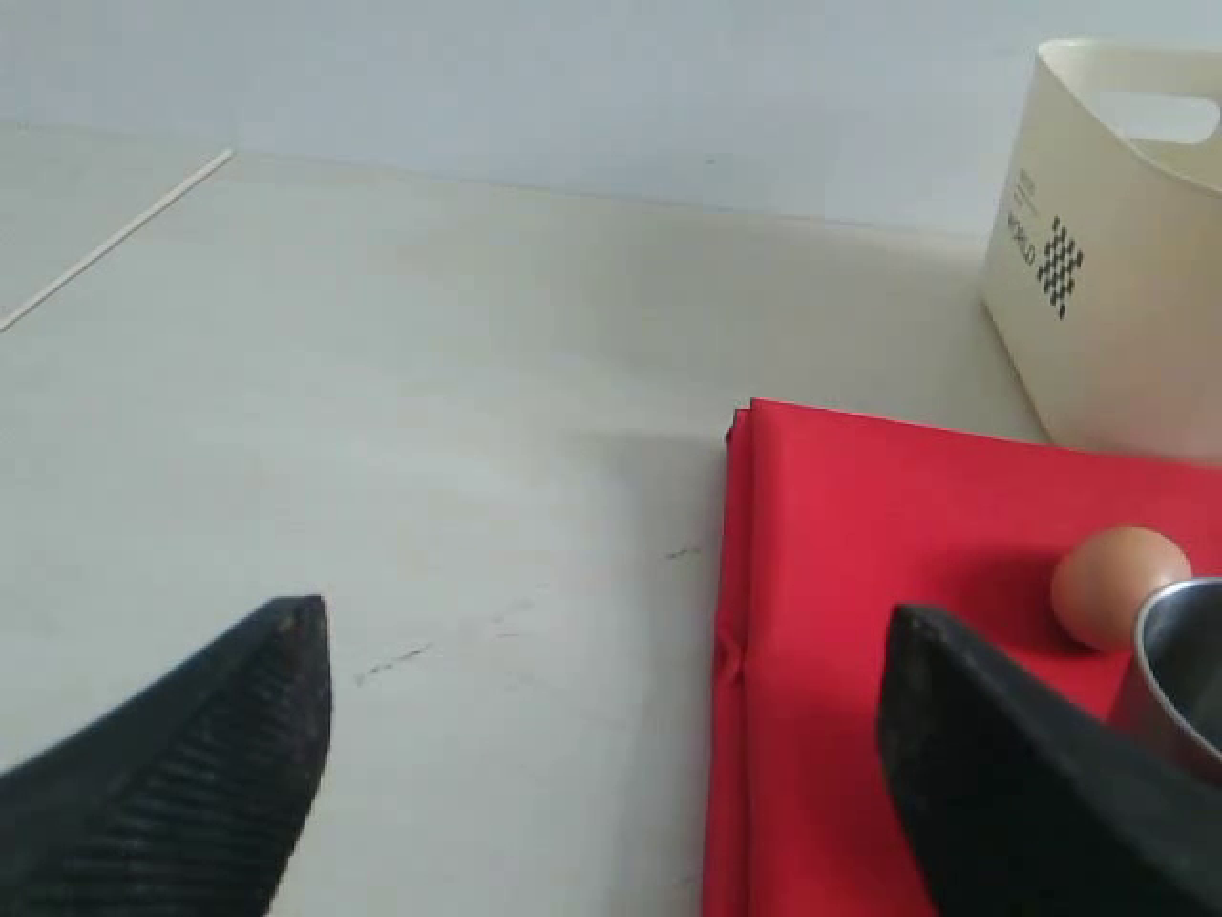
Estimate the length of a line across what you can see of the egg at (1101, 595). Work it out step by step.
True size ≈ 4.6 cm
Edges: (1071, 632), (1156, 532)
Size in the image = √((1156 - 1071)² + (632 - 532)²) = 131 px
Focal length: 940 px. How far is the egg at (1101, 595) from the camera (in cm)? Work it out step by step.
Depth = focal length × true size / size in the image = 940 × 4.6 / 131 = 33.0 cm
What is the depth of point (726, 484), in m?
0.400
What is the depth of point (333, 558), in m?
0.374
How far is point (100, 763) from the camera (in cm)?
7.7
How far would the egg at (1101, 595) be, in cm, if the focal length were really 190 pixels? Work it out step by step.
Depth = focal length × true size / size in the image = 190 × 4.6 / 131 = 6.7 cm
